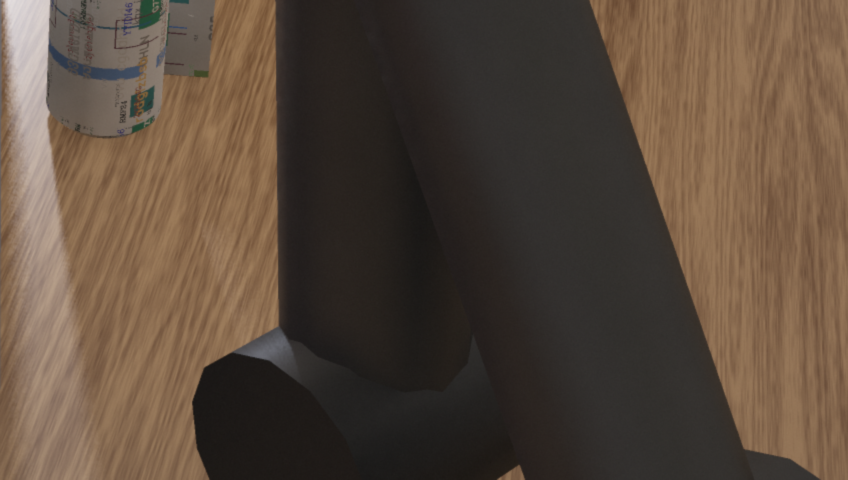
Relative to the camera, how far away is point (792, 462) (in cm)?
86.6

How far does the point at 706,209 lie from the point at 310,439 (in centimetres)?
45.2

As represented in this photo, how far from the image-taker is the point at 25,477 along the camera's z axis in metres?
1.061

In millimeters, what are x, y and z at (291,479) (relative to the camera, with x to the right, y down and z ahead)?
(-55, 99, 935)

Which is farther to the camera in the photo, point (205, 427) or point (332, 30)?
point (205, 427)

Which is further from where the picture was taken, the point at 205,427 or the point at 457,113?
the point at 205,427

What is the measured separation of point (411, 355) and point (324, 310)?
4.0 centimetres

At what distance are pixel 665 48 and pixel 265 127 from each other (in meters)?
0.281

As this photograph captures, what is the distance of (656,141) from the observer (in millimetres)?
1350

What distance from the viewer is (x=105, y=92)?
1252 millimetres

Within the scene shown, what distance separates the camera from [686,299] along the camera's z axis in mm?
828

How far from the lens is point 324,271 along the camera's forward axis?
35.25 inches

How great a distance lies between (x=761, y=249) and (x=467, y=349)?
38.4cm

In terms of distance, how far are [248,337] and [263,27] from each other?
0.292m

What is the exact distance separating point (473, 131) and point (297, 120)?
99mm

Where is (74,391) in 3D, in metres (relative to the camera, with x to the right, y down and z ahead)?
(-0.172, 0.075, 1.112)

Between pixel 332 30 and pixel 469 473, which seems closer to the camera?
pixel 332 30

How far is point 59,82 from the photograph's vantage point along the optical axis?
4.131 feet

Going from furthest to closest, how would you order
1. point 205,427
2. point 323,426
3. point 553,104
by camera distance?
point 205,427, point 323,426, point 553,104

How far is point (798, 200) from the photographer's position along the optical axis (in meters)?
1.322

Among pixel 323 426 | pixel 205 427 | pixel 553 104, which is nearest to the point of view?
pixel 553 104

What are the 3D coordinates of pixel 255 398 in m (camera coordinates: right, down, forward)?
(-0.069, 0.065, 0.931)

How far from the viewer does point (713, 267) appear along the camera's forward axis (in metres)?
1.260
